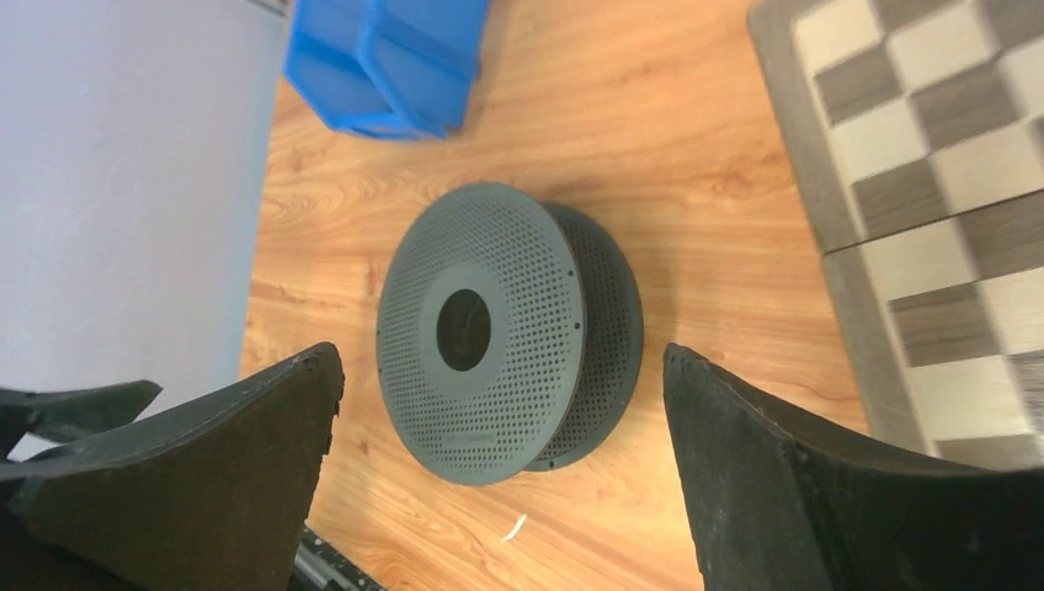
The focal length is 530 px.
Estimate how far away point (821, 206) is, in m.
0.251
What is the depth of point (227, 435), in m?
0.091
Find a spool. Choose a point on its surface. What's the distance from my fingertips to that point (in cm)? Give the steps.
Where the fingertips would meet: at (495, 356), depth: about 14.9 cm
Spool: at (509, 314), depth: about 32.3 cm
Ahead = object depth - fingertip depth = 32.3 - 14.9 = 17.4 cm
Right of the fingertips: about 0.1 cm
Down from the fingertips: about -0.4 cm
Distance = sqrt(ahead^2 + right^2 + down^2) = sqrt(17.4^2 + 0.1^2 + (-0.4)^2) = 17.4 cm
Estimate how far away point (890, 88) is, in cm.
23.6
